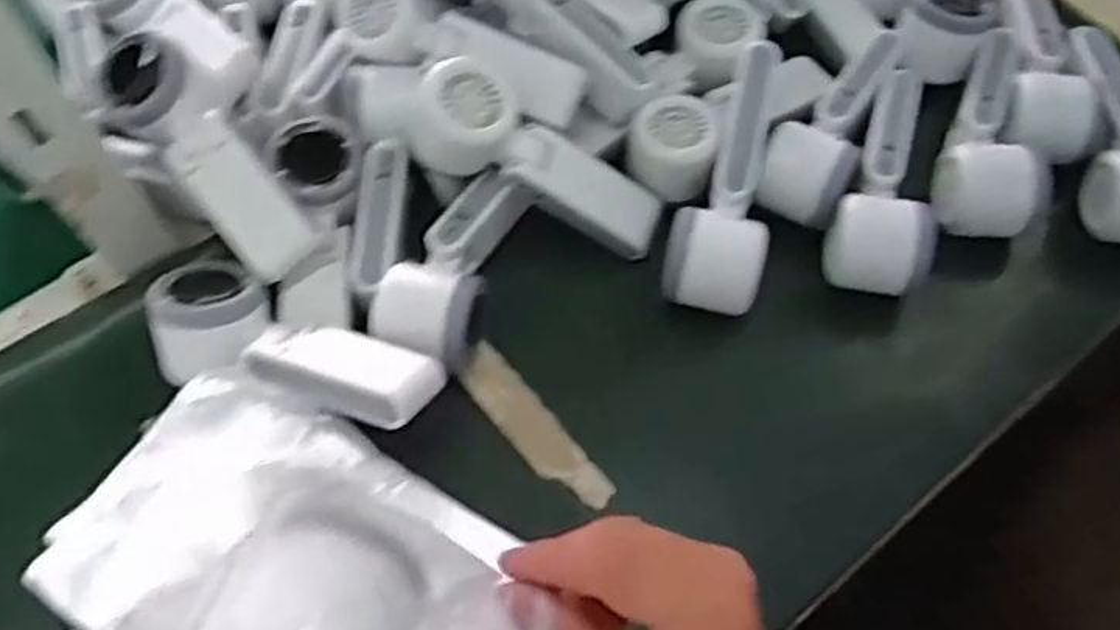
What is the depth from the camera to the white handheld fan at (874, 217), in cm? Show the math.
Opposite edges: (914, 73), (835, 287)
Physical size parallel to the image plane ≈ 14.7 cm
Size in the image = √((914 - 835)² + (287 - 73)²) = 228 px
Focal length ≈ 920 px
Depth = focal length × physical size / size in the image = 920 × 14.7 / 228 = 59.3 cm
